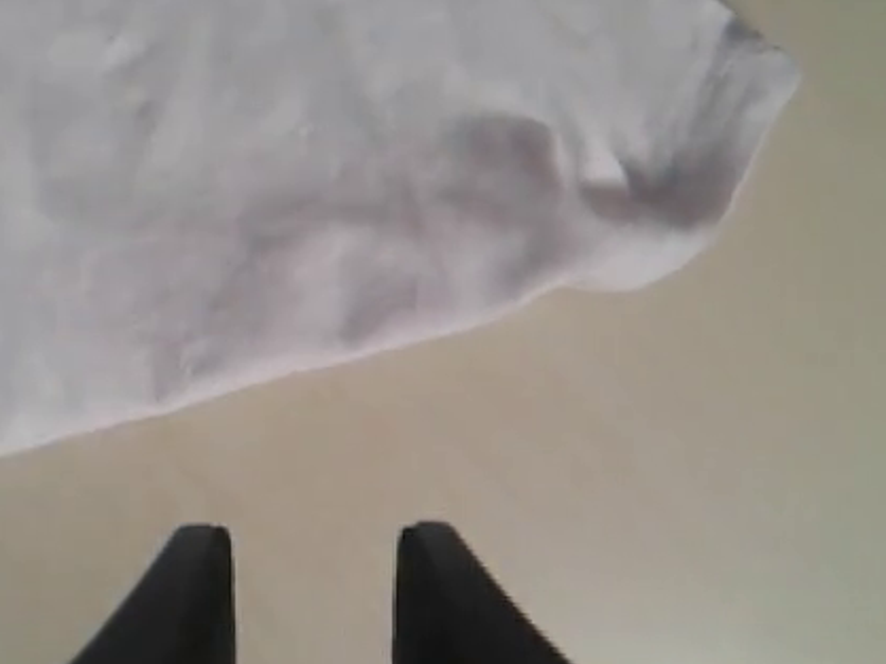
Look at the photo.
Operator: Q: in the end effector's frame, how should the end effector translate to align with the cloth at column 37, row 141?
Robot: 0.062 m to the left; 0.026 m up.
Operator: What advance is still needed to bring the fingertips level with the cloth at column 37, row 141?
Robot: 0.139 m.
